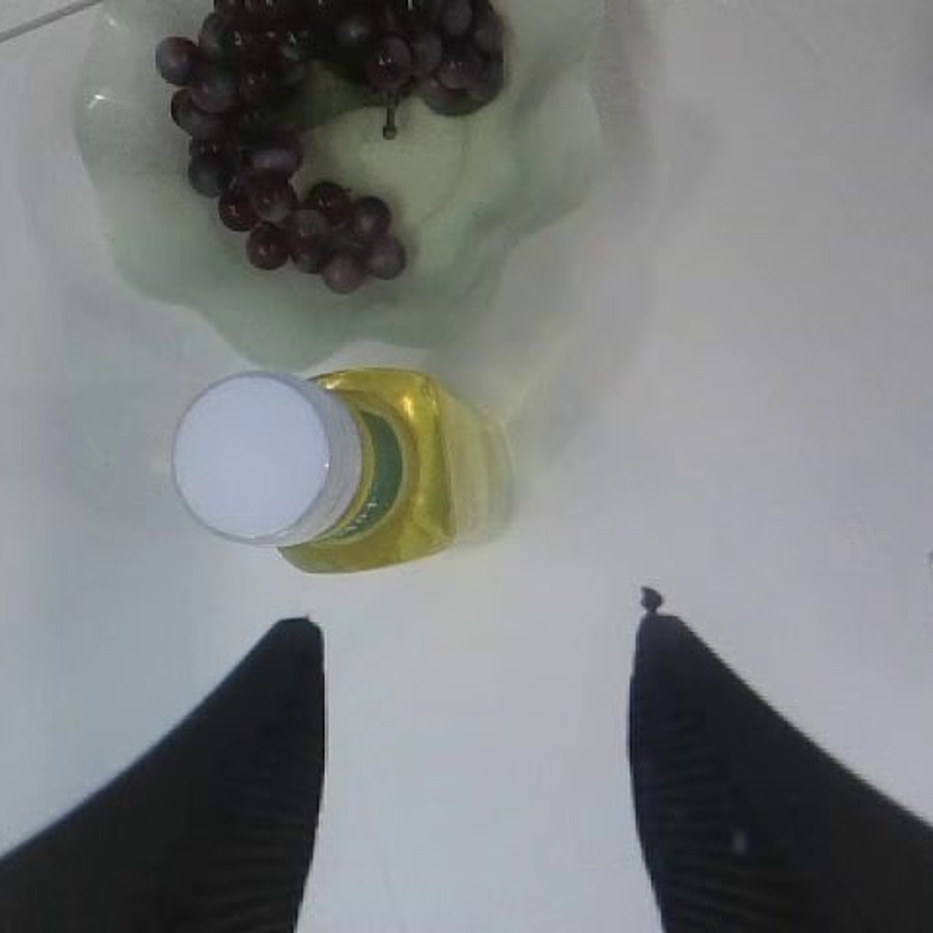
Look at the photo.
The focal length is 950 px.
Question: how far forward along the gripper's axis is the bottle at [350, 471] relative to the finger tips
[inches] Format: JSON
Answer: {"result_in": 4.2}

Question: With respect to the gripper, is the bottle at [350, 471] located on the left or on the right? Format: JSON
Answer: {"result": "left"}

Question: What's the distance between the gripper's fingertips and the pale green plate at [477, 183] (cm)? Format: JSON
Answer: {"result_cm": 33.5}

